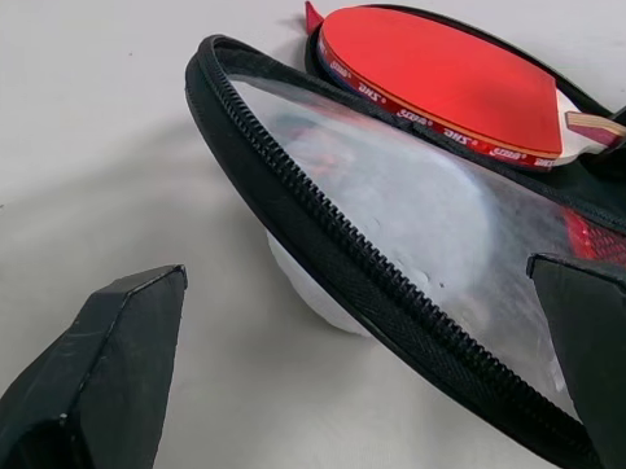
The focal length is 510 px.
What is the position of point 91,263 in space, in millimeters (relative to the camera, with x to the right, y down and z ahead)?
(-76, 10, 175)

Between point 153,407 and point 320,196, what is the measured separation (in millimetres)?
44

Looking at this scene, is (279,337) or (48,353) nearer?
(48,353)

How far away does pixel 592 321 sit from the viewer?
83mm

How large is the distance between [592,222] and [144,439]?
0.180 meters

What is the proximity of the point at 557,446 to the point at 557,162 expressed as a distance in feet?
0.644

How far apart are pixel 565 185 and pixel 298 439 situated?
0.609ft

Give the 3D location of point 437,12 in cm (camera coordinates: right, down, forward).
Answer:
(8.9, -15.9, 35.9)

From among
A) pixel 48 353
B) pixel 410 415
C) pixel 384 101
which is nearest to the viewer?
pixel 48 353

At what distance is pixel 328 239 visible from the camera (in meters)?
0.087

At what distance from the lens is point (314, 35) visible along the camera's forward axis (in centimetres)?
27.8

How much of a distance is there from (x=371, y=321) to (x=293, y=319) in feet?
0.294

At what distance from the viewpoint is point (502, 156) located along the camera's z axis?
9.41 inches

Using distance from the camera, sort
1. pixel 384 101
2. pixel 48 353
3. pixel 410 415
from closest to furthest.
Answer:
1. pixel 48 353
2. pixel 410 415
3. pixel 384 101

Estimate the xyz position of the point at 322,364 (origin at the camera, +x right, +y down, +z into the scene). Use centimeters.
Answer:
(0.3, 4.3, 16.9)

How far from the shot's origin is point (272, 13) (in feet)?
0.994

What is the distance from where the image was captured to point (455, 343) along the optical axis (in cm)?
8.8

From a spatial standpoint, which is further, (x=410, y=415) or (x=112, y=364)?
(x=410, y=415)

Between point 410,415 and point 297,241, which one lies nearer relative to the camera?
point 297,241

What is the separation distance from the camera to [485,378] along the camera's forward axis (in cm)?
8.2

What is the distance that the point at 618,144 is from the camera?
0.847 ft

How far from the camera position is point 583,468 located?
0.287 ft

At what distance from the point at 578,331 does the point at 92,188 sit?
17.2 centimetres
